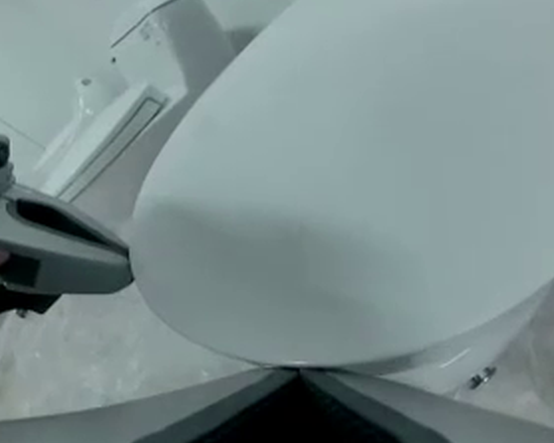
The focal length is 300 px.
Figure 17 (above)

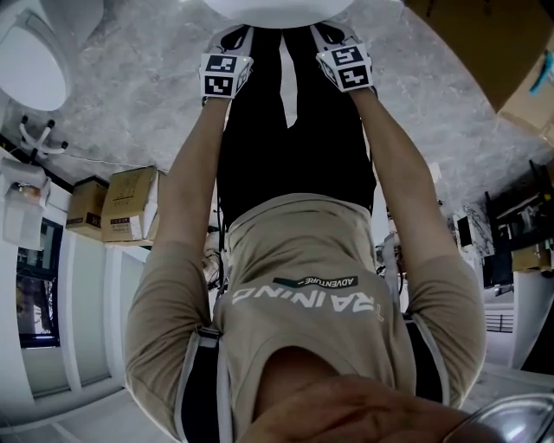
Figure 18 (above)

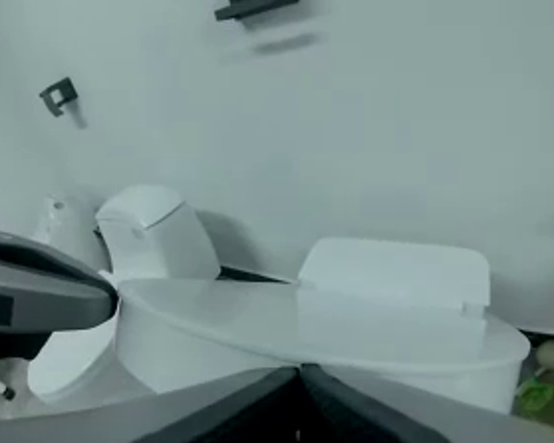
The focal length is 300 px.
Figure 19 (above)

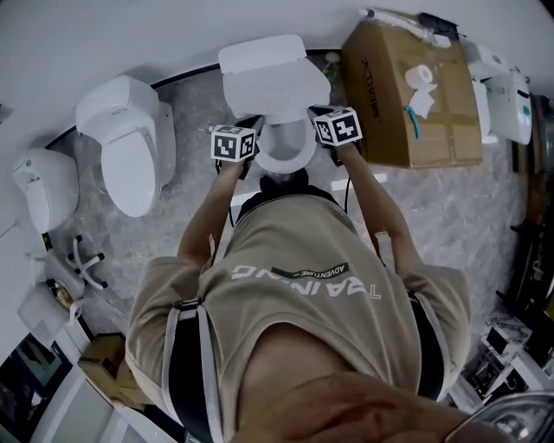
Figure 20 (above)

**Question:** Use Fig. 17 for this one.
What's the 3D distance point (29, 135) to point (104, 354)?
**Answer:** 186.6cm

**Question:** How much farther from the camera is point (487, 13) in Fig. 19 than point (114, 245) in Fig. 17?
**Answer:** 18.4cm

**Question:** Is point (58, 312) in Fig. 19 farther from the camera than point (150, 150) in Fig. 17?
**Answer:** No

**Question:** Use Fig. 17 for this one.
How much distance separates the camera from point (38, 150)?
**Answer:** 188.9cm

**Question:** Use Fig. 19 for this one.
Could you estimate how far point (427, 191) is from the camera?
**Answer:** 64.8cm

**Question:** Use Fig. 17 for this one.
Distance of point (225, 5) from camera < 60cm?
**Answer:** No

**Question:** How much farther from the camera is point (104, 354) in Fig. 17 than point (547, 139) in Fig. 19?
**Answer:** 44.5cm

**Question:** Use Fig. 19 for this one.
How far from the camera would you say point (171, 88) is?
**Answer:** 85.4cm

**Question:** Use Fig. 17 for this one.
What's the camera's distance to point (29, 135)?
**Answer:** 181.9cm

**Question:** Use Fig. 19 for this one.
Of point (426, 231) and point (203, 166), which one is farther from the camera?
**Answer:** Point (203, 166)

